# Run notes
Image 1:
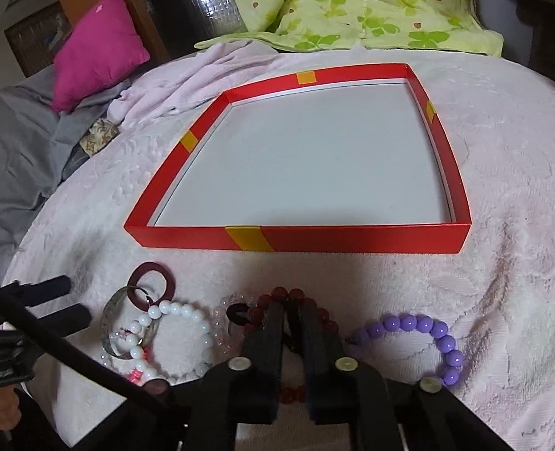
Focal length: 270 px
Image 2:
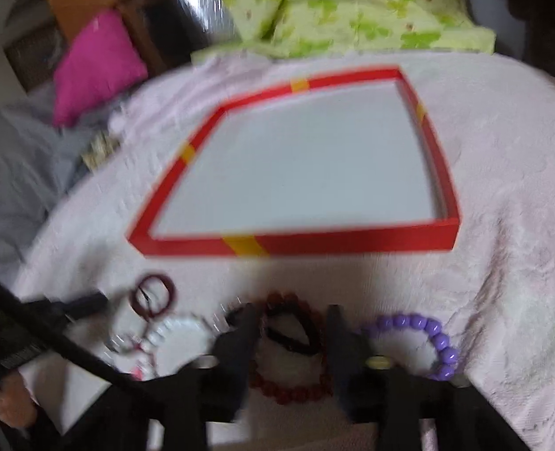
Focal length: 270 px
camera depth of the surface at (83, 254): 30.9 centimeters
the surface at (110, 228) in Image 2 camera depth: 32.1 centimeters
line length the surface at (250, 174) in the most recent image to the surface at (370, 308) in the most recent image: 17.3 centimeters
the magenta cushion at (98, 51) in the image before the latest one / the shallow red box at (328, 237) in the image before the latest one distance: 91.0 centimeters
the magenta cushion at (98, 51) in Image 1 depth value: 57.7 centimeters
